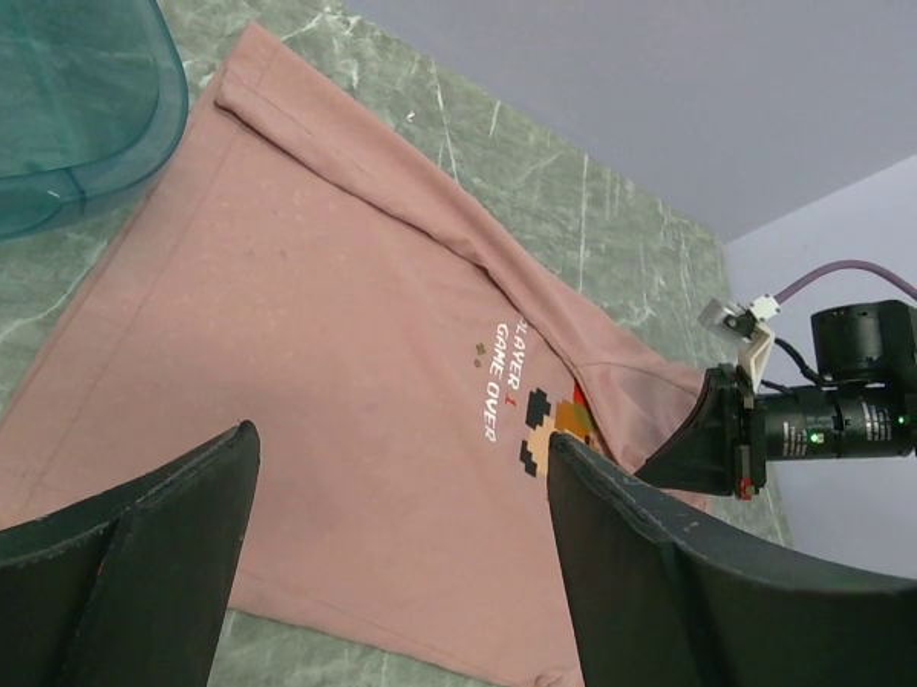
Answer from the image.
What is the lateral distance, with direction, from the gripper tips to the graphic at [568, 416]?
Right by 13.5 centimetres.

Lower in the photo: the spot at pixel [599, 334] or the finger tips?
The finger tips.

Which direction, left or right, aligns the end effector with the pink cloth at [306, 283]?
Left.

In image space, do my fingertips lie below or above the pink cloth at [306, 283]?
Below.

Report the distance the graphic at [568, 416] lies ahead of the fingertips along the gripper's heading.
23.9 centimetres.

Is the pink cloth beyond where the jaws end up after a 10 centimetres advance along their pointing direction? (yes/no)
Yes.

